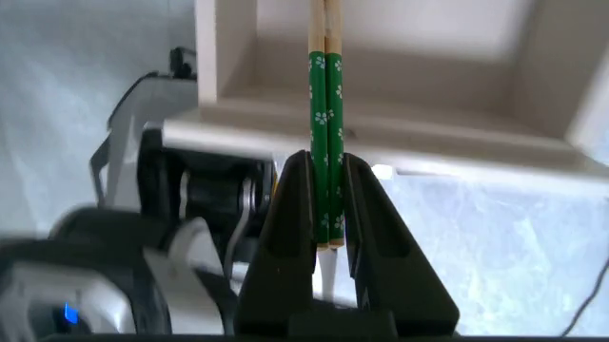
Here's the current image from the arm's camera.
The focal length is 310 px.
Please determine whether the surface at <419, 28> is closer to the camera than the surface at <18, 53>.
yes

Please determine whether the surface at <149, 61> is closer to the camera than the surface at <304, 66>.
no

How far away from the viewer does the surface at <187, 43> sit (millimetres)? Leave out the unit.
758

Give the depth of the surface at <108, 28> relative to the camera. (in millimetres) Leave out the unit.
770

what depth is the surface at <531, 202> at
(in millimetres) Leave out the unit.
791

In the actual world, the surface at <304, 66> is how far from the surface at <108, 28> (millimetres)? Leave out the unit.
651

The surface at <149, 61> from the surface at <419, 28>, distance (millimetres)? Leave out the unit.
673

